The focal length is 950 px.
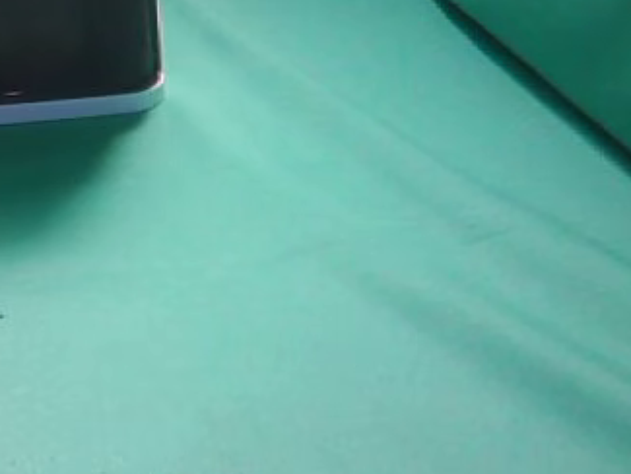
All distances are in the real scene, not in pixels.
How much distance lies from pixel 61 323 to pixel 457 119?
0.751 feet

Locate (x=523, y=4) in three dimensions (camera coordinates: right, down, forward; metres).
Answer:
(0.106, -0.120, 0.518)

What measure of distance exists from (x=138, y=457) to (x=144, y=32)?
0.805 ft

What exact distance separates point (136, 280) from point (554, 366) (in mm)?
155

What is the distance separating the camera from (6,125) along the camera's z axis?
0.469m

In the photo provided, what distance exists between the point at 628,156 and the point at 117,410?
267mm

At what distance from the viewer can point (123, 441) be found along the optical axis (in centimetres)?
29.8

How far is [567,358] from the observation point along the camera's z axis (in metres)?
0.335

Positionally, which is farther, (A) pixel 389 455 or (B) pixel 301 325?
(B) pixel 301 325

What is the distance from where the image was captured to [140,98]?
47.9cm

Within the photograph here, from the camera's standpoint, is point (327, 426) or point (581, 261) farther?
point (581, 261)

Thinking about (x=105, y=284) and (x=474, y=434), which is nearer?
(x=474, y=434)

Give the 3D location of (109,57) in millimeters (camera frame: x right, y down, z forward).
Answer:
(-102, -89, 467)

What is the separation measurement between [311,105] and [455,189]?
0.332ft

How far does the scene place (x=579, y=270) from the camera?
376mm

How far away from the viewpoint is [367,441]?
30.1 cm

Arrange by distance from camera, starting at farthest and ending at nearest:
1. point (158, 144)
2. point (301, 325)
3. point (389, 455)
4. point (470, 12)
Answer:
point (470, 12), point (158, 144), point (301, 325), point (389, 455)

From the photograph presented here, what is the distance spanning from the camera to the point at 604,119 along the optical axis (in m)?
0.461

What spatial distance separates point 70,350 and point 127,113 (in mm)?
180

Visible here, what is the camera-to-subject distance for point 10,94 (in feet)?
1.534

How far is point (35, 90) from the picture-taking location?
1.538ft

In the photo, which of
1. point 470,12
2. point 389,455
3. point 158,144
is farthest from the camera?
point 470,12

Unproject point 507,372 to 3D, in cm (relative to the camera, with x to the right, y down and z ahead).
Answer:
(6.4, 4.5, 32.9)
